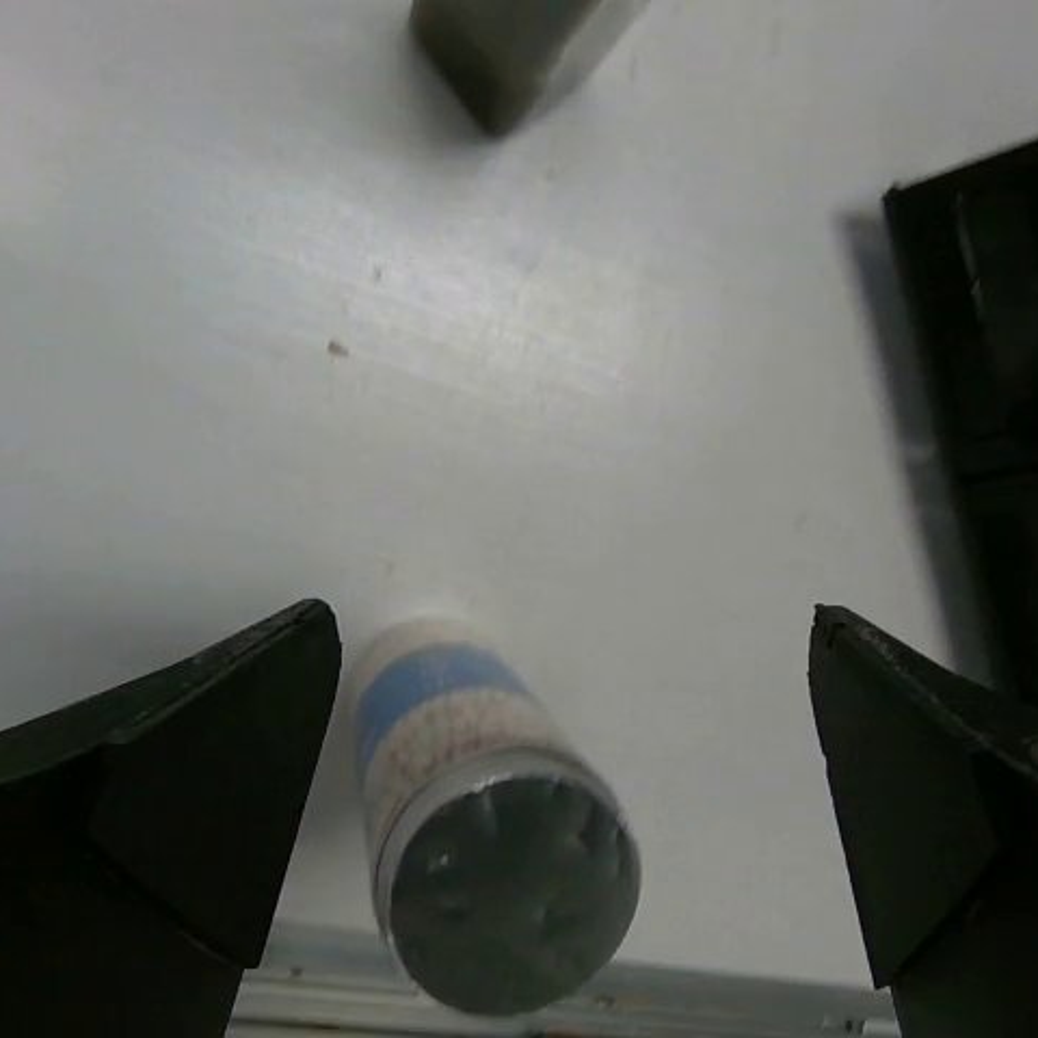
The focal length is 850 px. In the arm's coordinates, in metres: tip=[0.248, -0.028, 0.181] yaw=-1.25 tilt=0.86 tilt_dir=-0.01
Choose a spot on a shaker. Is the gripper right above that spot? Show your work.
Shaker: pixel (491, 812)
Spot straight below the gripper: (420, 533)
Error right in the picture: about -0.008 m (as if seen from straight overhead; perspective puts the point's pixel right of the landing spot)
Error up in the picture: about -0.045 m
Picture right, in the arm's axes = (cos(yaw), sin(yaw)) = (cos(-1.25), sin(-1.25)) = (0.315, -0.949)
Picture up, in the arm's axes = (-sin(yaw), cos(yaw)) = (0.949, 0.315)
Move = error right * picture right + error up * picture up = -0.008 * (0.315, -0.949) + (-0.045) * (0.949, 0.315) = (-0.045, -0.007) m
New position = tip + move = (0.248, -0.028) + (-0.045, -0.007) = (0.203, -0.035) m
Distance to move = sqrt((-0.045)^2 + (-0.007)^2) = 0.046 m
Lined up (within 0.02 m)? 0.046 >= 0.02, so no
